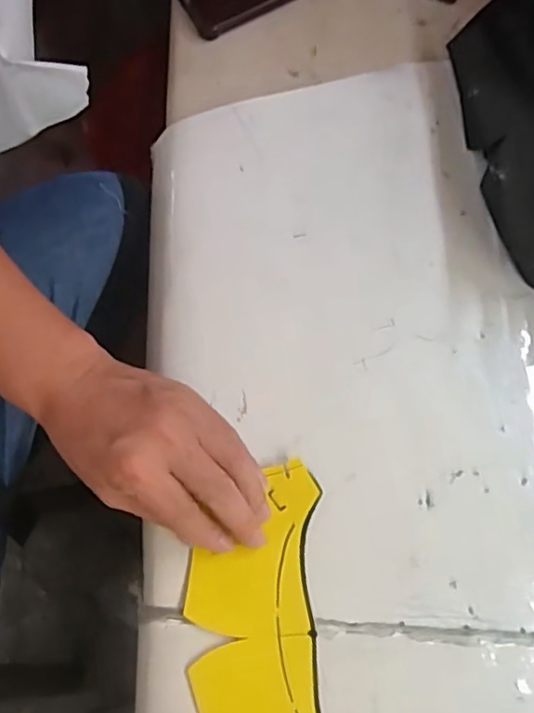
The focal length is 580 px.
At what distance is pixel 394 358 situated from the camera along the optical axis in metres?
0.421

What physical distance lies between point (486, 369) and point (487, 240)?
102 millimetres

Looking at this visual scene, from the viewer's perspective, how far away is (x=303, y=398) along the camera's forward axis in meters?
0.402

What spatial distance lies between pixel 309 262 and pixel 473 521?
0.208 m

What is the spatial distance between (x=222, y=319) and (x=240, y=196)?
0.319 feet

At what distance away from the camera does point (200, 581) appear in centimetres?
35.3

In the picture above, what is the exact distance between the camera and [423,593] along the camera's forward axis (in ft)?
1.224

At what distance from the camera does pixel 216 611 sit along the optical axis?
34.8 cm

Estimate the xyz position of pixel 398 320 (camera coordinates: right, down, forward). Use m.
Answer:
(0.087, -0.020, 0.433)

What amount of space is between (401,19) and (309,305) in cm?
27.7

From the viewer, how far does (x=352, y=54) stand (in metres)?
0.519

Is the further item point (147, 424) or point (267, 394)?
point (267, 394)

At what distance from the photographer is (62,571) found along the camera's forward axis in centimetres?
96.9

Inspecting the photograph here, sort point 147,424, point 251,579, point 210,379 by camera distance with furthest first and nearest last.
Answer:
point 210,379 → point 251,579 → point 147,424

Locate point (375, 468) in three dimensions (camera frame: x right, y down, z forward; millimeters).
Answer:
(67, 78, 391)

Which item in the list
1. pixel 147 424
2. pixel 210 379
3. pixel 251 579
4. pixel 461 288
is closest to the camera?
pixel 147 424

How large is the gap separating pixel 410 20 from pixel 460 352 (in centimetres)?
29.4

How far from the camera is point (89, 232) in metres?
0.462

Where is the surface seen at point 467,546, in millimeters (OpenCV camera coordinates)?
(124, 126, 387)

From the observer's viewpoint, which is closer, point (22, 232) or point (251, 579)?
point (251, 579)

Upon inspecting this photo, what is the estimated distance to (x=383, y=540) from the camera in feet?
1.252

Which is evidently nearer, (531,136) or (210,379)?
(210,379)

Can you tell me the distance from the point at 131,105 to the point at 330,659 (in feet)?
2.296
